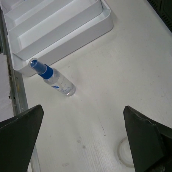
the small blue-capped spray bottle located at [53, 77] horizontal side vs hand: Left
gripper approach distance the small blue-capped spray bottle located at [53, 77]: 4.1 inches
